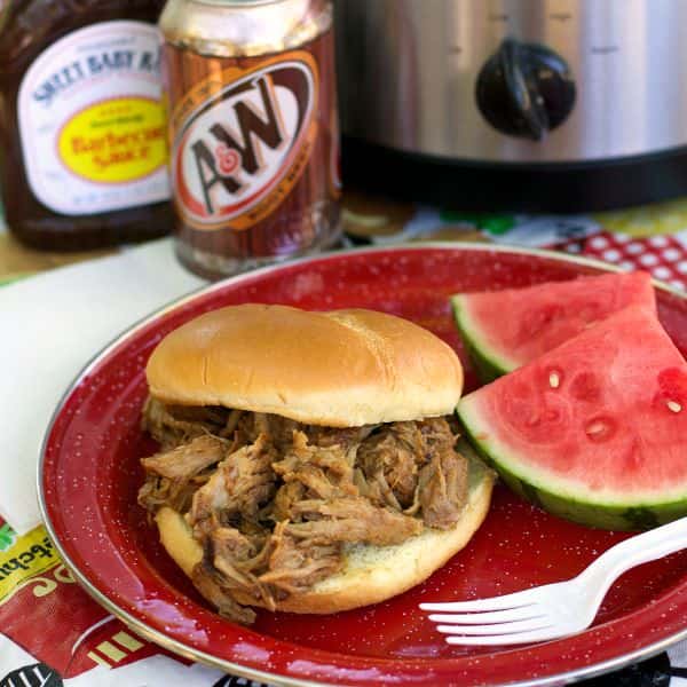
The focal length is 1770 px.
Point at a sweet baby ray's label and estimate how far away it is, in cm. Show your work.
Location: (96, 121)
Opposite edges: (87, 213), (105, 23)
Size in the image = sqrt((105 - 87)^2 + (213 - 23)^2) = 191 px
True size ≈ 8.6 cm
Distance from the camera = focal length * true size / size in the image = 1770 * 8.6 / 191 = 79.7 cm
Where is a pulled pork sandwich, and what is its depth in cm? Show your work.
Location: (307, 456)
Opposite edges: (145, 418), (489, 500)
Size in the image = sqrt((489 - 145)^2 + (500 - 418)^2) = 354 px
True size ≈ 11.7 cm
Distance from the camera = focal length * true size / size in the image = 1770 * 11.7 / 354 = 58.5 cm
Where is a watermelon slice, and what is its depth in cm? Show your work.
Location: (541, 317)
Opposite edges: (463, 340), (650, 283)
Size in the image = sqrt((650 - 463)^2 + (340 - 283)^2) = 195 px
True size ≈ 7.6 cm
Distance from the camera = focal length * true size / size in the image = 1770 * 7.6 / 195 = 69.0 cm
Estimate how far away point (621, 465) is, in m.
0.604
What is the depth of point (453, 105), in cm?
76.5
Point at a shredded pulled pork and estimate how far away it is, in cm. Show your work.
Location: (294, 494)
Opposite edges: (139, 500), (466, 484)
Size in the image = sqrt((466 - 139)^2 + (500 - 484)^2) = 327 px
True size ≈ 10.7 cm
Distance from the camera = focal length * true size / size in the image = 1770 * 10.7 / 327 = 57.9 cm
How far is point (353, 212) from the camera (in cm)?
85.2
